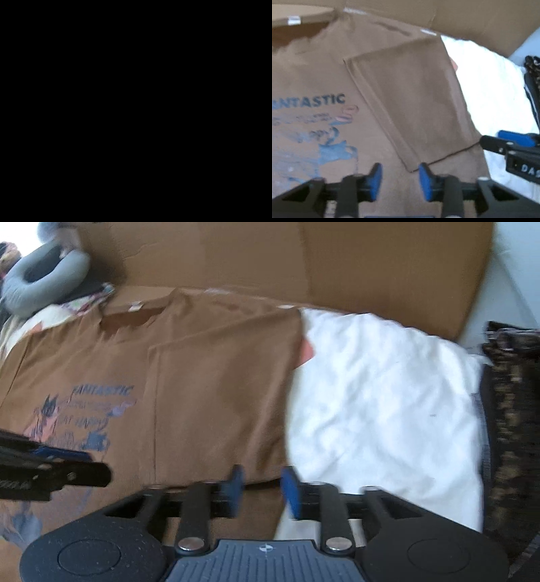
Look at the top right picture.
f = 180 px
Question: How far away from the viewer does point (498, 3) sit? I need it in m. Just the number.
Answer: 0.303

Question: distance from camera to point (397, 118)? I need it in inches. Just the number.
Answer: 9.1

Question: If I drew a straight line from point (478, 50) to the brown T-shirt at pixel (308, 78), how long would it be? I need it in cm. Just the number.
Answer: 34.3

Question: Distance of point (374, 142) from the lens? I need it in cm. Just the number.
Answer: 20.9

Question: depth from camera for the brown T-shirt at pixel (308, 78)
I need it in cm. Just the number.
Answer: 22.5

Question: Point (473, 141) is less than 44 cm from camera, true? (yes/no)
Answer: yes

